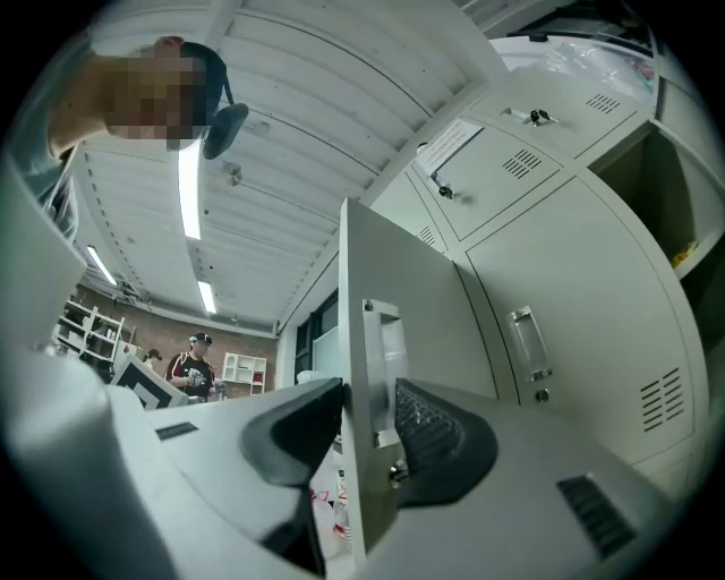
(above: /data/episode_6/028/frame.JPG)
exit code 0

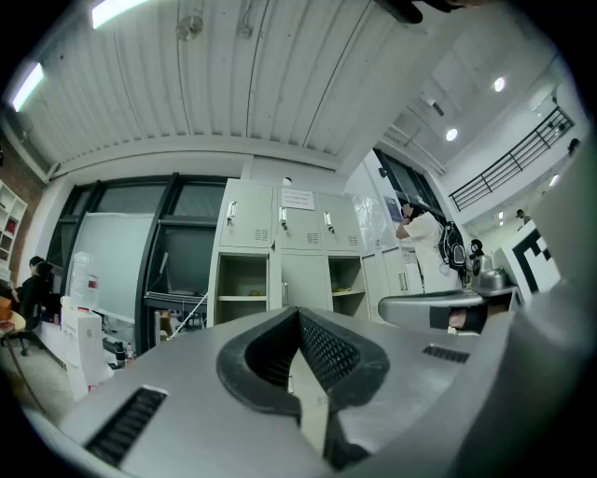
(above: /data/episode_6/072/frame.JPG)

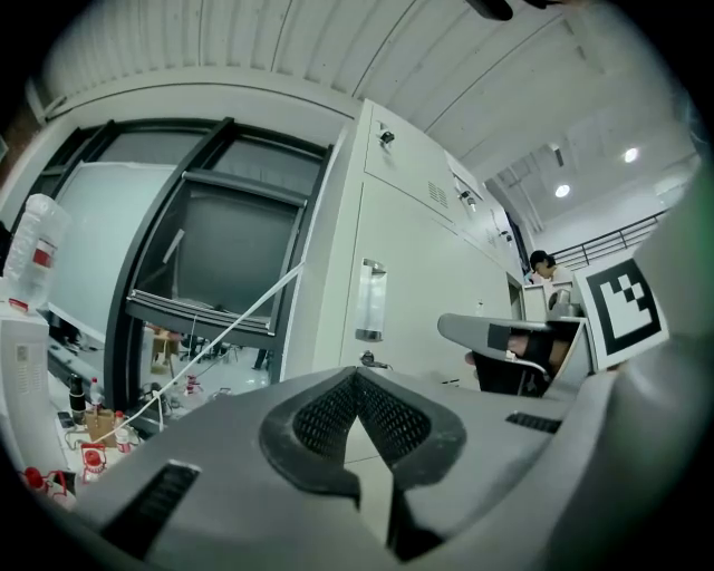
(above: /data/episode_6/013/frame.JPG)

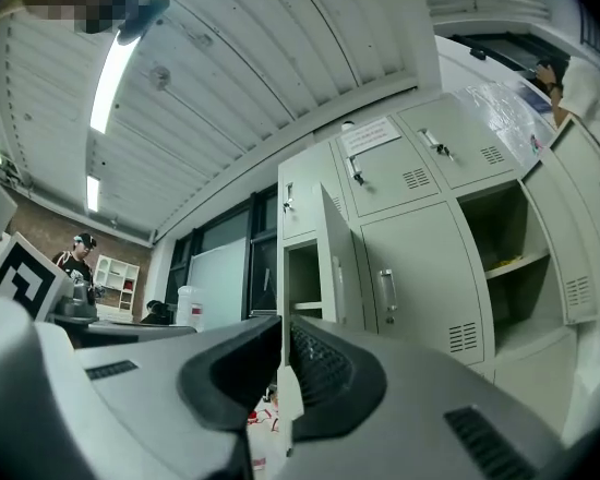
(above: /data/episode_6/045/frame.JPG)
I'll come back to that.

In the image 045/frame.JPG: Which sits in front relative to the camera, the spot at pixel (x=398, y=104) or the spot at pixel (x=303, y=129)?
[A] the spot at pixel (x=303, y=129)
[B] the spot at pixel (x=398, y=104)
[B] the spot at pixel (x=398, y=104)

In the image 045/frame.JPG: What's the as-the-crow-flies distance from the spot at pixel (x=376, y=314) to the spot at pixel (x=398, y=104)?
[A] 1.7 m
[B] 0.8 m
[A] 1.7 m

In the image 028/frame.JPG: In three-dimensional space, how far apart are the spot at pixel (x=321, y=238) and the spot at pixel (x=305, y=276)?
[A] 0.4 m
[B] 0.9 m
[B] 0.9 m

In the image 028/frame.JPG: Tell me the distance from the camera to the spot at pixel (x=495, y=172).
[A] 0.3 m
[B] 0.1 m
[A] 0.3 m

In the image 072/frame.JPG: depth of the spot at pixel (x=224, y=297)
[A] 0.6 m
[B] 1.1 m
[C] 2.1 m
[A] 0.6 m

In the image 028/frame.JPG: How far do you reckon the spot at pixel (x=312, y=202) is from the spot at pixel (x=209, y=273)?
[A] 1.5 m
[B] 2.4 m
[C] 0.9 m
[B] 2.4 m

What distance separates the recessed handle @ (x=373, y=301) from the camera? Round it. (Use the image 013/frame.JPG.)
0.2 m

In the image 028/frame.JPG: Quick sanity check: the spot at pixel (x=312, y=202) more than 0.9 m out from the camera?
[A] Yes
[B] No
[A] Yes

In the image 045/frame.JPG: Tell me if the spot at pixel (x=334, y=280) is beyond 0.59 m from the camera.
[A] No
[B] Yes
[A] No

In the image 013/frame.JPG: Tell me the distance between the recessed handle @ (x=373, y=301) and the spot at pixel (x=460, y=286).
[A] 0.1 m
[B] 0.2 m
[B] 0.2 m

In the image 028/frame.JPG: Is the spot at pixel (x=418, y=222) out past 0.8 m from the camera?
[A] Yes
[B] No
[B] No

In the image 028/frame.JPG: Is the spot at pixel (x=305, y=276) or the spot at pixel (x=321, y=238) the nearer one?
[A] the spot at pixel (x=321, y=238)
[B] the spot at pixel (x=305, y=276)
[A] the spot at pixel (x=321, y=238)

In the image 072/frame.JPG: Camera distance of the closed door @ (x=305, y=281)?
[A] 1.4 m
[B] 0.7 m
[B] 0.7 m

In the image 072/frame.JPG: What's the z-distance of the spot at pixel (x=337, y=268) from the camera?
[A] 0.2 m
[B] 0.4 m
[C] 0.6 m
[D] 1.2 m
[D] 1.2 m

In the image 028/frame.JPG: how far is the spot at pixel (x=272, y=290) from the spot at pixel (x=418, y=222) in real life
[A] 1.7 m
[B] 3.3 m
[B] 3.3 m

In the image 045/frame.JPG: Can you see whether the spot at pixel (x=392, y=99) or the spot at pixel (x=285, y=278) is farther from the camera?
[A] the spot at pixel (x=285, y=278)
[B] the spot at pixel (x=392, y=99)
[B] the spot at pixel (x=392, y=99)

